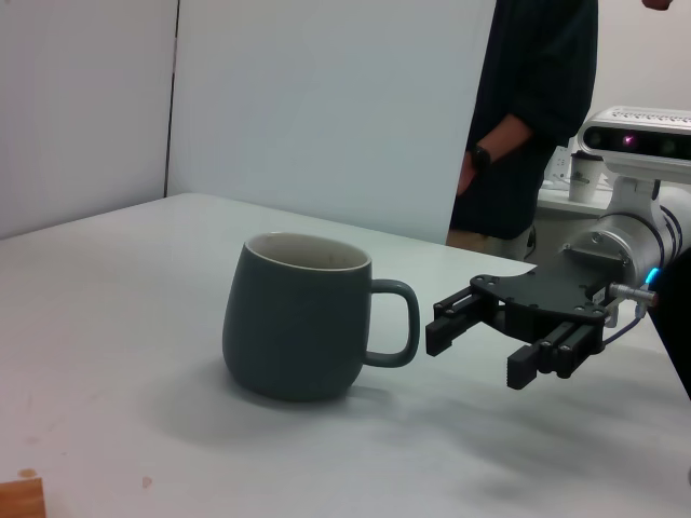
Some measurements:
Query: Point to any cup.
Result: (297, 317)
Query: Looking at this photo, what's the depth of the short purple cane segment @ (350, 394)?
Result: I don't see a short purple cane segment.
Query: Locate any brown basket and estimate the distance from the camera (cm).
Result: I can't spot any brown basket.
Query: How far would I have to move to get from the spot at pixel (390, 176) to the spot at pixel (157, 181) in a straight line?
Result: 30.9 centimetres
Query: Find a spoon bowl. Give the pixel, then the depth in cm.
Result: I can't answer that: there isn't a spoon bowl in the photo.
